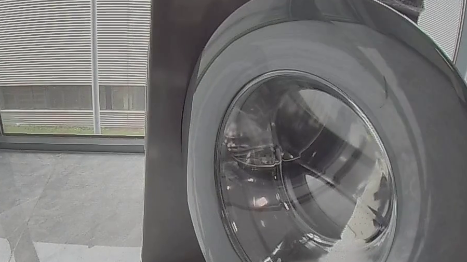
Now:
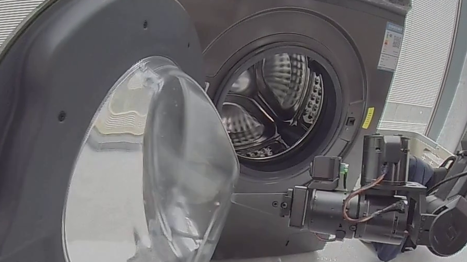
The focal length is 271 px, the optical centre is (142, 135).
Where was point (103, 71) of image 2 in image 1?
moved
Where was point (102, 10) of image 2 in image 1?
moved
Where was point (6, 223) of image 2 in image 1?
moved
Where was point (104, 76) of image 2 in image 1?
moved
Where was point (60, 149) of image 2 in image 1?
moved
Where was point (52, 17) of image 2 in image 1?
moved
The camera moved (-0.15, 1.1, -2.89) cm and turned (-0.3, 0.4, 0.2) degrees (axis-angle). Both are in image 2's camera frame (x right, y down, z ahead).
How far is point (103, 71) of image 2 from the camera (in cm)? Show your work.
Same point in image 1: it moved, so can't triangulate
Depth by eye ≈ 21.5 cm
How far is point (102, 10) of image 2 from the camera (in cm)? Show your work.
Same point in image 1: it moved, so can't triangulate
Depth by eye ≈ 19.8 cm
